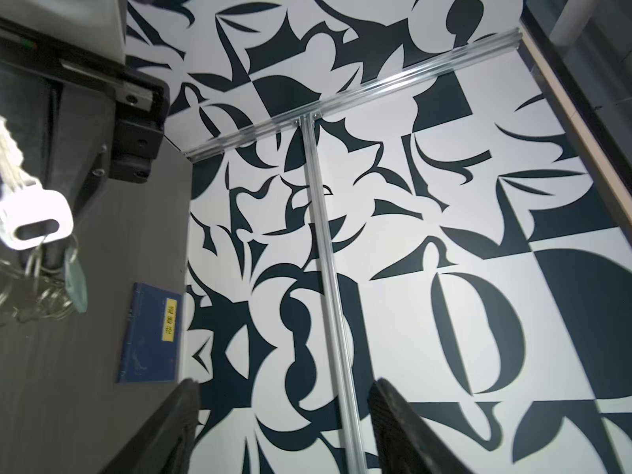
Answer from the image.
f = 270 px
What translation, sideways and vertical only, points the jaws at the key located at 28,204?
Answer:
Left by 10.6cm; up by 5.0cm
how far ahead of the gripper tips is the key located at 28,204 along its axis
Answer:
4.5cm
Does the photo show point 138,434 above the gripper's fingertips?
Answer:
No
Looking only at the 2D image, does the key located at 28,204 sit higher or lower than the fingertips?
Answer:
Higher
